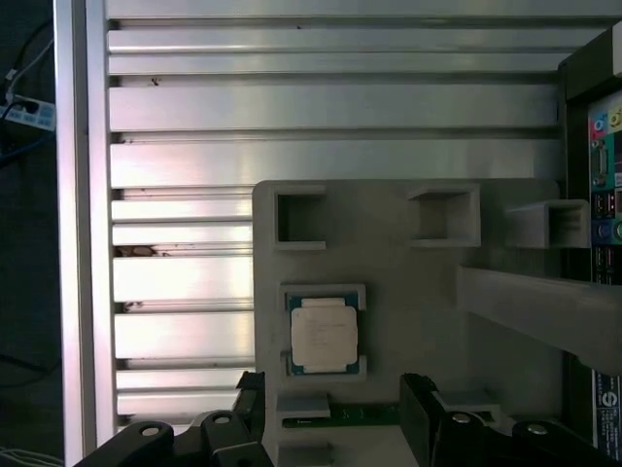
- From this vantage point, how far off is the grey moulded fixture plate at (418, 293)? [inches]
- Estimated at 10.5 inches.
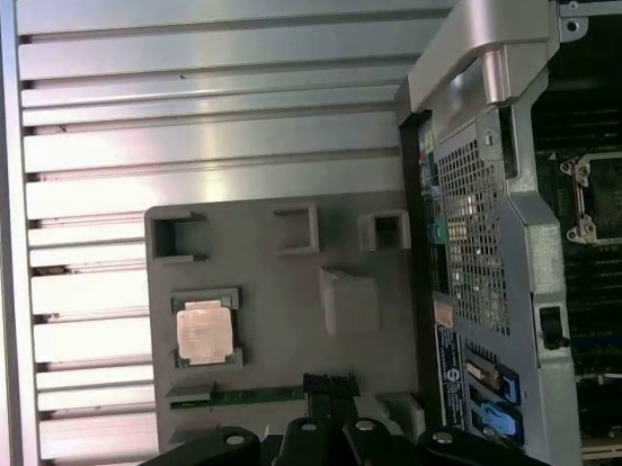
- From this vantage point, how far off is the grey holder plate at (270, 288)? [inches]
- Estimated at 14.4 inches.
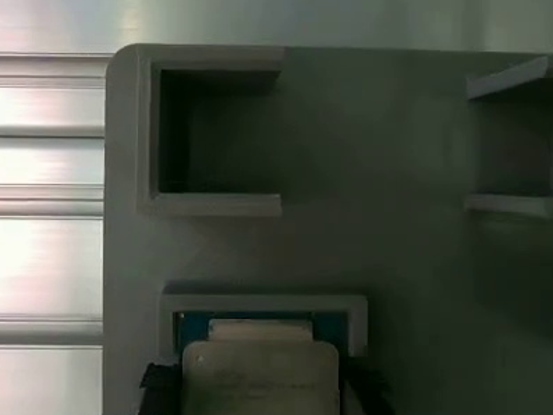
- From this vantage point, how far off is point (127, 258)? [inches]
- Estimated at 6.3 inches.
